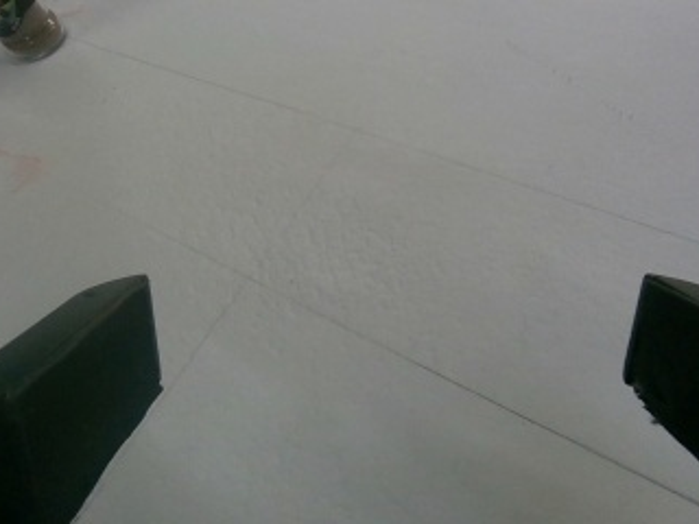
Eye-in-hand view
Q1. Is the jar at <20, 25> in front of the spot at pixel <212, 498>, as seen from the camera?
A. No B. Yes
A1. A.

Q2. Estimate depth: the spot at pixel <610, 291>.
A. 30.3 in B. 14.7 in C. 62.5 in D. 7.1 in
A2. D.

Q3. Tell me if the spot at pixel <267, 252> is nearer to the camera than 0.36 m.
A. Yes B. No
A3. A.

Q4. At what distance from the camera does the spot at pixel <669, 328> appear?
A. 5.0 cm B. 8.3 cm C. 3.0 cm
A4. B.

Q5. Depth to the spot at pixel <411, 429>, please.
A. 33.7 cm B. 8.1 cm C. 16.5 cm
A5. C.

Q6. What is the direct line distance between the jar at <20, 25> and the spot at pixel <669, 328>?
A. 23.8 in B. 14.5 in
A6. B.

